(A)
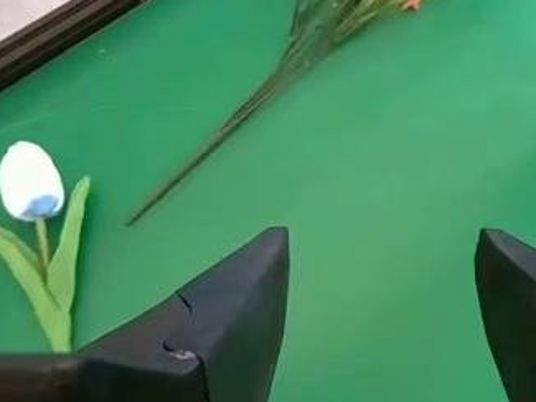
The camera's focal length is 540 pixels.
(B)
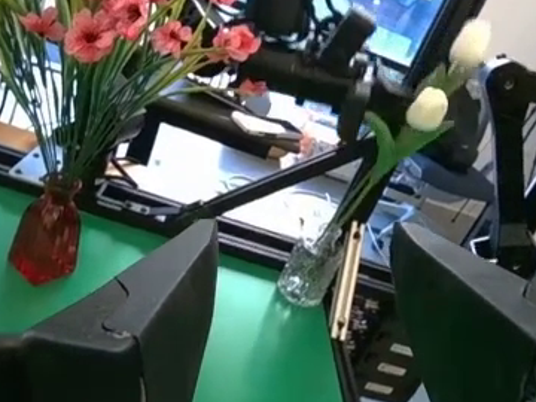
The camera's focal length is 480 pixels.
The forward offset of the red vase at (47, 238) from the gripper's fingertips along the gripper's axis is 33 cm.
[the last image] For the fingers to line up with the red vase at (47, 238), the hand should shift 23 cm left.
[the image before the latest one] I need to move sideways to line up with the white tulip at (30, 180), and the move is 20 cm left.
